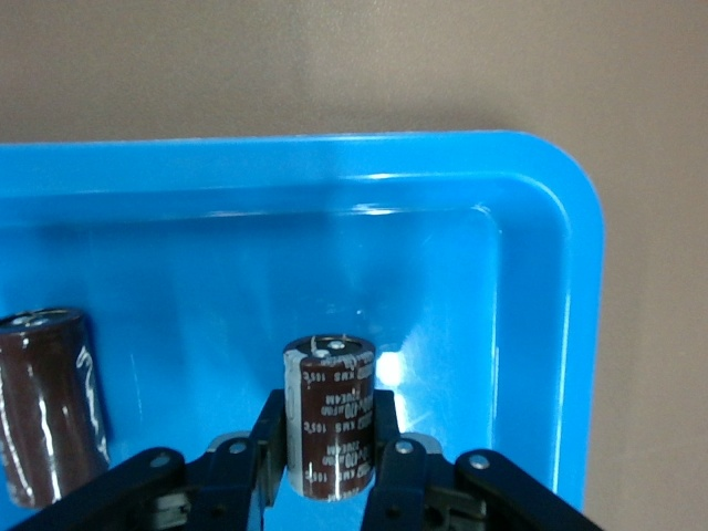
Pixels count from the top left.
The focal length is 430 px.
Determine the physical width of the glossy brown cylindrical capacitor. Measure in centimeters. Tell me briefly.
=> Around 2.7 cm, I'd say.
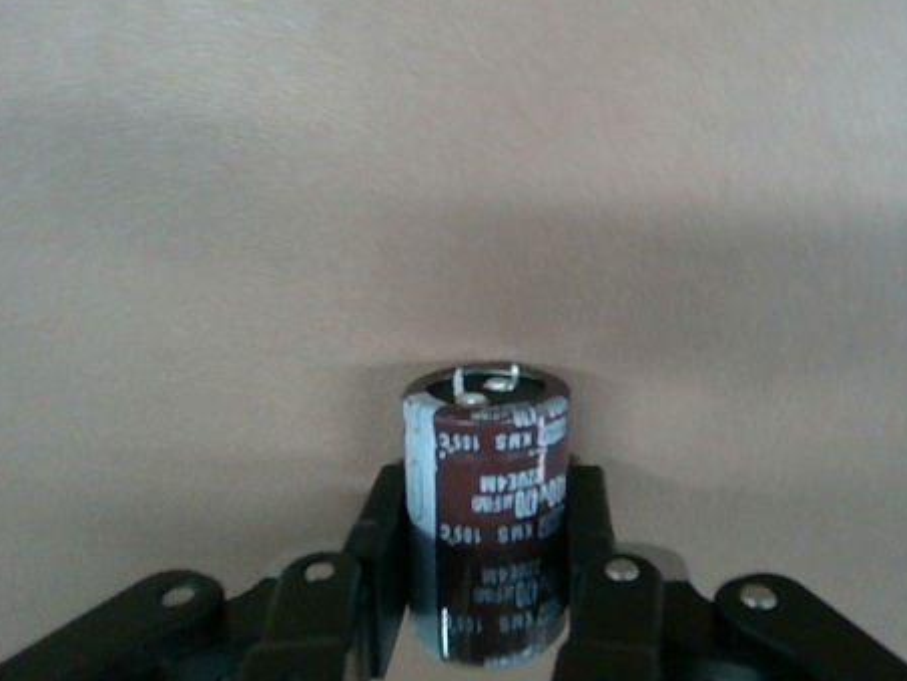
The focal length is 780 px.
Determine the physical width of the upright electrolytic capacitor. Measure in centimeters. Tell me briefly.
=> Around 2.7 cm, I'd say.
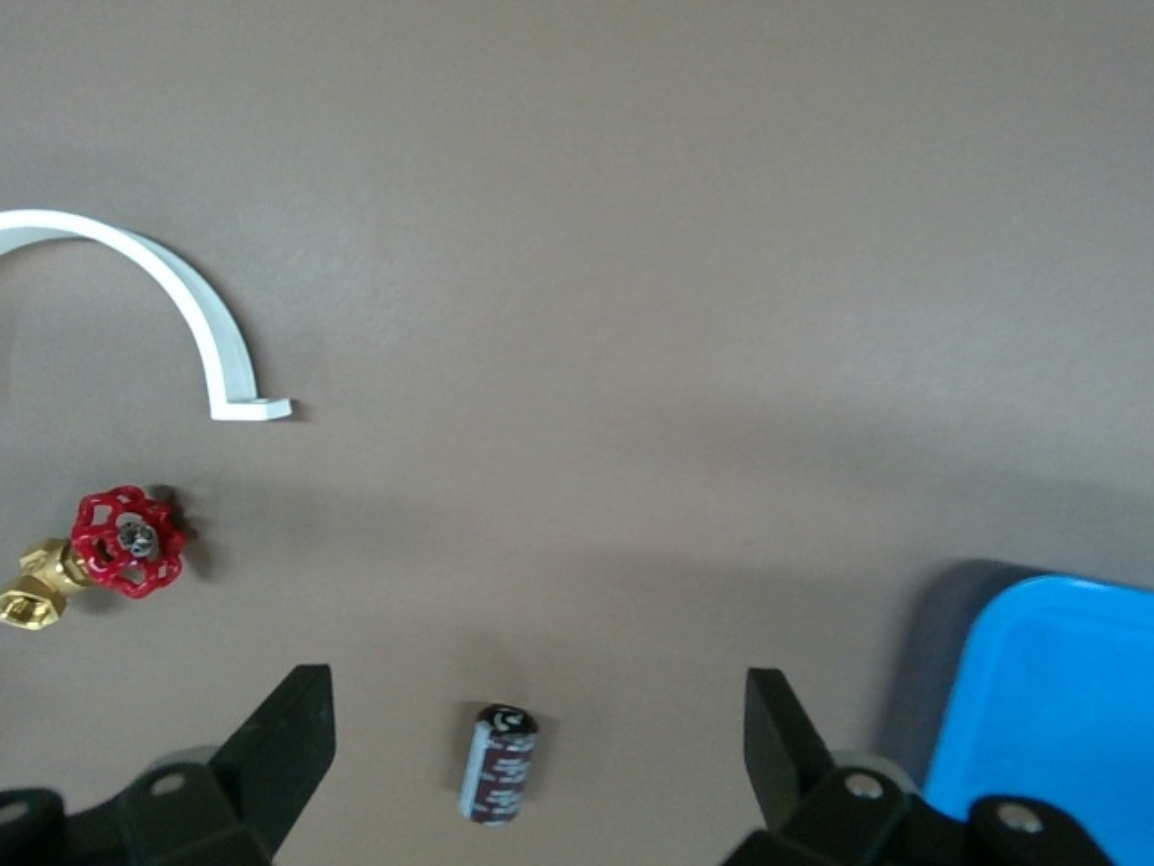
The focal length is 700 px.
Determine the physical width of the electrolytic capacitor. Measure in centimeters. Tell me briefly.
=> Around 3.0 cm, I'd say.
